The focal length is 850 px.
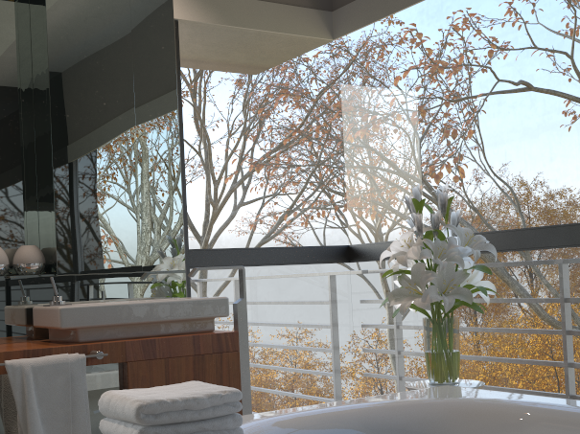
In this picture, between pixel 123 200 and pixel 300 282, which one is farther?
pixel 300 282

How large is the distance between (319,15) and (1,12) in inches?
64.0

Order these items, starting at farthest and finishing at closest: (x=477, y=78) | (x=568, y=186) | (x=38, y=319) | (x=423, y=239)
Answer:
(x=477, y=78), (x=568, y=186), (x=38, y=319), (x=423, y=239)

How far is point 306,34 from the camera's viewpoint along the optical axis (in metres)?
4.50

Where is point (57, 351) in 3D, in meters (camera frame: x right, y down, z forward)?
(-0.87, 0.50, 3.15)

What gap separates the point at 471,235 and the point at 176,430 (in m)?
1.60

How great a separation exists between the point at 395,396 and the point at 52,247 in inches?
66.3

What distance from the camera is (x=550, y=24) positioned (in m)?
5.61

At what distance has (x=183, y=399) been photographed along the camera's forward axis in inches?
84.6

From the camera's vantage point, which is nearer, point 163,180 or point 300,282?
point 163,180

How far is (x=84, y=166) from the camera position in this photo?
374 cm

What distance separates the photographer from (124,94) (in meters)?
3.87

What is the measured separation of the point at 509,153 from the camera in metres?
5.76

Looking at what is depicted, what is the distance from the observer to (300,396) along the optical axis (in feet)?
31.4

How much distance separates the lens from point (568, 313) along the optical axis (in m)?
7.03

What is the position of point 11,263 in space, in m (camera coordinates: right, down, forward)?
(-1.24, 0.21, 3.76)

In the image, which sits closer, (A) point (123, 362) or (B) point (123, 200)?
(A) point (123, 362)

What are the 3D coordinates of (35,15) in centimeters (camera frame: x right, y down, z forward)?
(-114, -90, 383)

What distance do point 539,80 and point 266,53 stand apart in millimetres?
5474

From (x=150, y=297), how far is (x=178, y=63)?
3.69 ft

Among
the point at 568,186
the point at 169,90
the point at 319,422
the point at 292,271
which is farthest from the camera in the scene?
the point at 292,271

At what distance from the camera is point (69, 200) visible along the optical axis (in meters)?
3.69

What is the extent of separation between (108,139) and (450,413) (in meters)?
1.99
